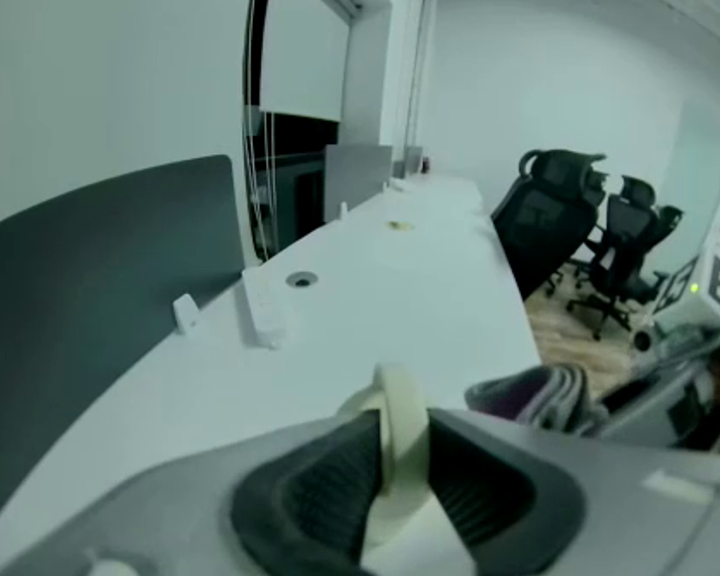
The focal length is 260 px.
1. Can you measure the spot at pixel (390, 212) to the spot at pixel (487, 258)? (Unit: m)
0.47 metres.
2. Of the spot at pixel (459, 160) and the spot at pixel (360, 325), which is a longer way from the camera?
The spot at pixel (459, 160).
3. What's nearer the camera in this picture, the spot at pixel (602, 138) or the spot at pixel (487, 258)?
The spot at pixel (487, 258).
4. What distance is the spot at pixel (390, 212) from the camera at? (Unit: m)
1.04 metres.
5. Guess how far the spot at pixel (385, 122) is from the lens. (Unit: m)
1.34 metres.
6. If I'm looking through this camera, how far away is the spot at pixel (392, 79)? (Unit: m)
1.25 metres.
